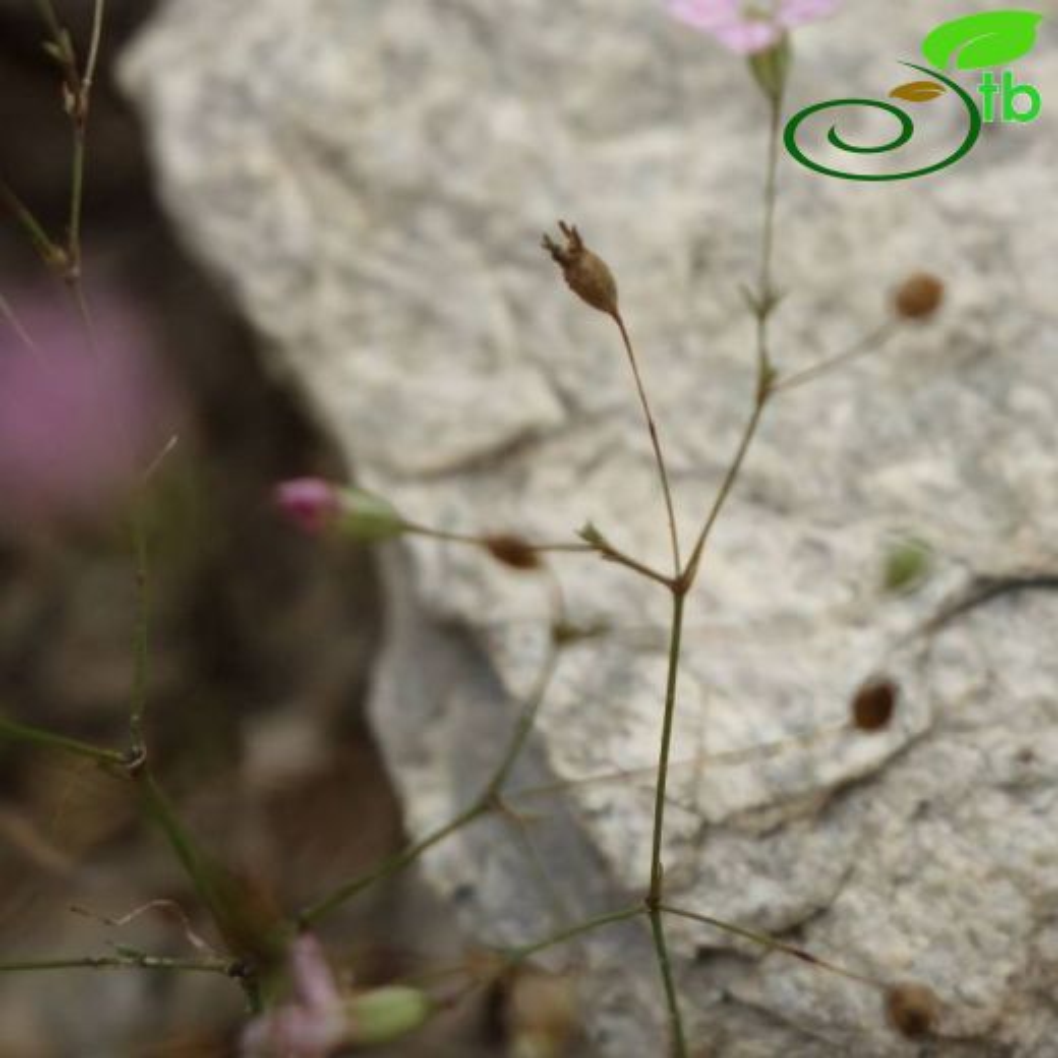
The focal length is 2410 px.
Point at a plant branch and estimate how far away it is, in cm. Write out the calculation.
Location: (654, 442)
Endpoints: (619, 312), (678, 574)
Size in the image = sqrt((678 - 619)^2 + (574 - 312)^2) = 269 px
Actual size ≈ 1.4 cm
Depth = focal length * actual size / size in the image = 2410 * 1.4 / 269 = 12.5 cm
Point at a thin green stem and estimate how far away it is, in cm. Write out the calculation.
Location: (761, 338)
Endpoints: (688, 586), (778, 94)
Size in the image = sqrt((778 - 688)^2 + (586 - 94)^2) = 500 px
Actual size ≈ 2.7 cm
Depth = focal length * actual size / size in the image = 2410 * 2.7 / 500 = 13.0 cm
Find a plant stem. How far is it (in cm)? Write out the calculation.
Location: (473, 808)
Endpoints: (306, 926), (562, 597)
Size in the image = sqrt((562 - 306)^2 + (926 - 597)^2) = 417 px
Actual size ≈ 2.3 cm
Depth = focal length * actual size / size in the image = 2410 * 2.3 / 417 = 13.3 cm
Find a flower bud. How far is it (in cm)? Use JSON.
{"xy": [338, 509], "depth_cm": 13.2}
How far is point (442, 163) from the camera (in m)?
0.173
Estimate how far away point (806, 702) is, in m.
0.144
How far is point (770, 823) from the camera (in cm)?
14.1
